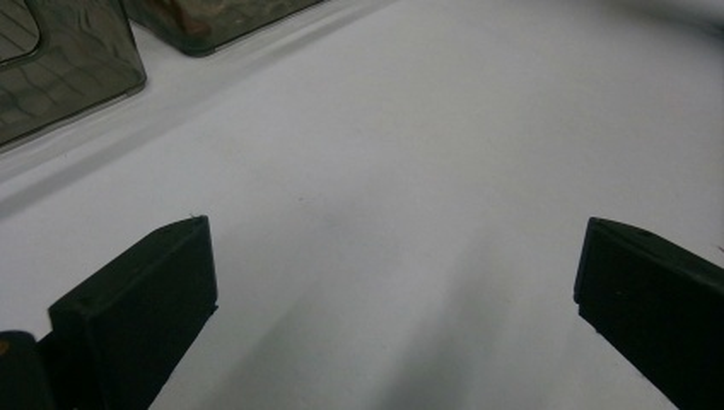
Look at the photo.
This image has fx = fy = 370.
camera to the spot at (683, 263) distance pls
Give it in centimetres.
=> 6.3
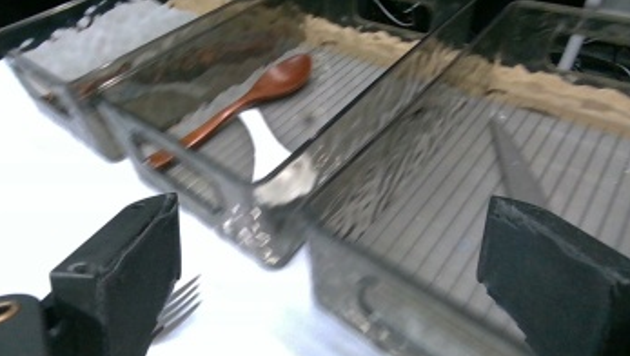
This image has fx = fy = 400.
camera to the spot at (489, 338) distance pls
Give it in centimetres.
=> 13.0
